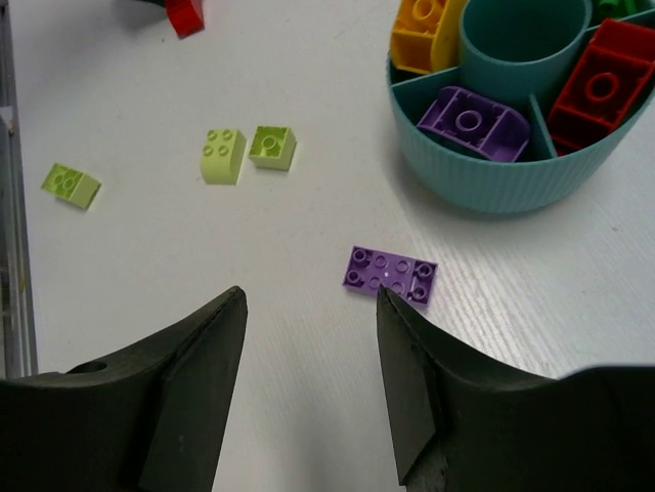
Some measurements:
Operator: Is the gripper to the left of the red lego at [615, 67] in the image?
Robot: yes
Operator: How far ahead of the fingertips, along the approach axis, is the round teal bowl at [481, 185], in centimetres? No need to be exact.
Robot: approx. 10 cm
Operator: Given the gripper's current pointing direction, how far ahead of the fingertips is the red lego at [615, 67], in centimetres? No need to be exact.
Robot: approx. 12 cm
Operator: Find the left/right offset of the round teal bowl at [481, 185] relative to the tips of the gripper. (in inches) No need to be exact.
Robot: right by 4 in
